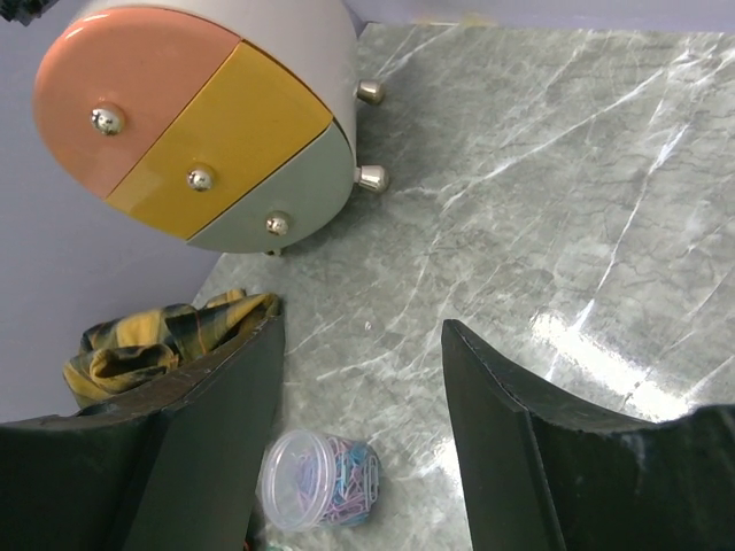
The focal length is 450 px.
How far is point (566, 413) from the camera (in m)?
0.072
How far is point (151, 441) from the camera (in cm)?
6.6
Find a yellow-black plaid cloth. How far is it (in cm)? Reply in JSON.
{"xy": [129, 350], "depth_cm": 44.7}
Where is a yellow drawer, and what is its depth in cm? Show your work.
Pixel: (254, 115)
Edges: (177, 118), (254, 185)
Apparent size = sqrt((254 - 177)^2 + (185 - 118)^2) = 102 px
Physical size ≈ 7.5 cm
Distance = focal length * physical size / apparent size = 450 * 7.5 / 102 = 33.1 cm
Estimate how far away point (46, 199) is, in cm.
53.9
